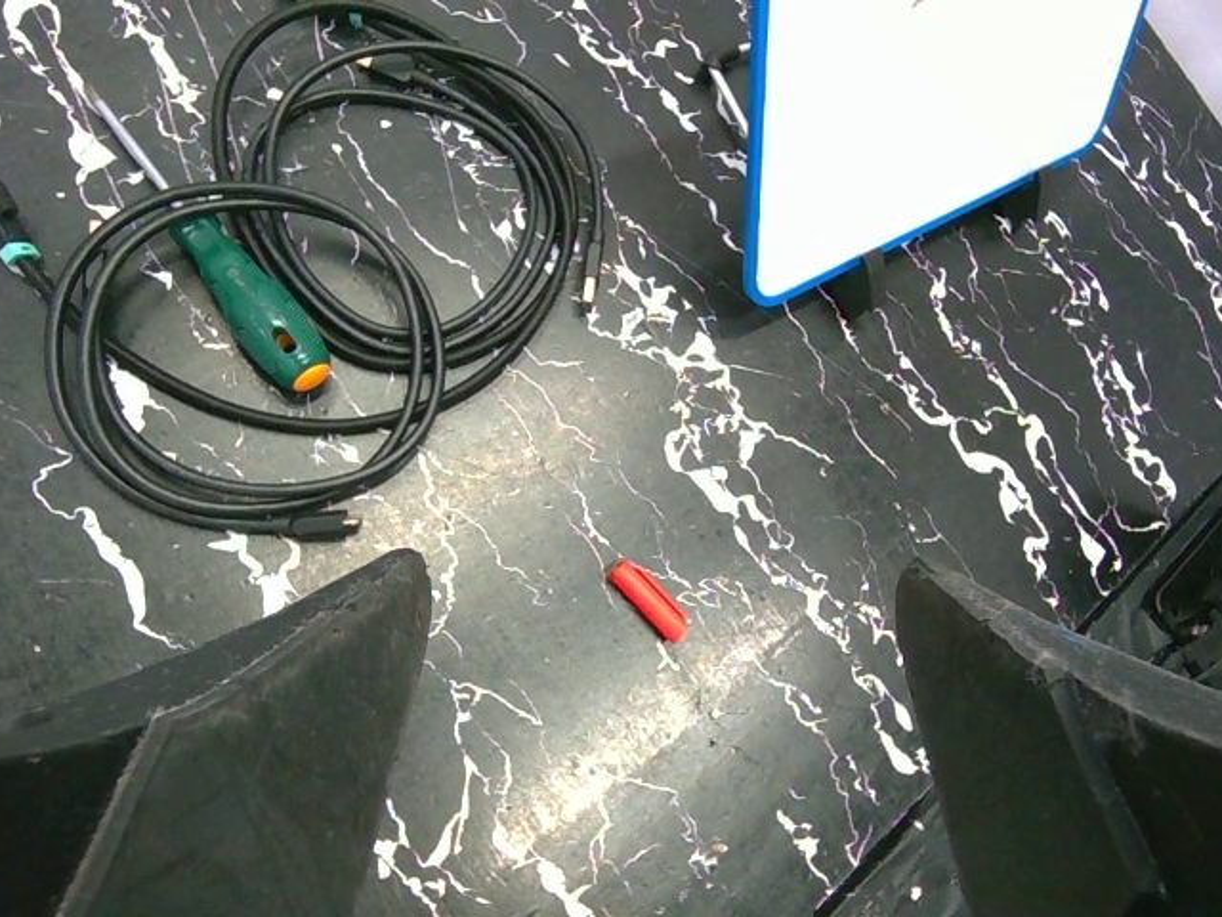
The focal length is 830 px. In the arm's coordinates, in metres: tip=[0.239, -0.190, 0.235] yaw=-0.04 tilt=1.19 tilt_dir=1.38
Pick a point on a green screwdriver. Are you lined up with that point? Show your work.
Green screwdriver: pixel (279, 339)
Going straight down, the gripper lands at: (479, 644)
Offset right in the image: about -0.090 m
Offset up in the image: about 0.115 m
Image right, in the arm's axes = (cos(yaw), sin(yaw)) = (cos(-0.04), sin(-0.04)) = (0.999, -0.040)
Image up, in the arm's axes = (-sin(yaw), cos(yaw)) = (0.040, 0.999)
Move = offset right * image right + offset up * image up = -0.090 * (0.999, -0.040) + 0.115 * (0.040, 0.999) = (-0.085, 0.118) m
Target = tip + move = (0.239, -0.190) + (-0.085, 0.118) = (0.154, -0.072) m
Distance to move = sqrt((-0.085)^2 + 0.118^2) = 0.145 m
Lined up (within 0.02 m)? 0.145 >= 0.02, so no
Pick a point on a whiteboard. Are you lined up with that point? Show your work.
Whiteboard: pixel (927, 100)
Going straight down, the gripper lands at: (479, 644)
Offset right in the image: about 0.183 m
Offset up in the image: about 0.257 m
Image right, in the arm's axes = (cos(yaw), sin(yaw)) = (cos(-0.04), sin(-0.04)) = (0.999, -0.040)
Image up, in the arm's axes = (-sin(yaw), cos(yaw)) = (0.040, 0.999)
Move = offset right * image right + offset up * image up = 0.183 * (0.999, -0.040) + 0.257 * (0.040, 0.999) = (0.193, 0.249) m
Target = tip + move = (0.239, -0.190) + (0.193, 0.249) = (0.432, 0.059) m
Distance to move = sqrt(0.193^2 + 0.249^2) = 0.315 m
Lined up (within 0.02 m)? 0.315 >= 0.02, so no
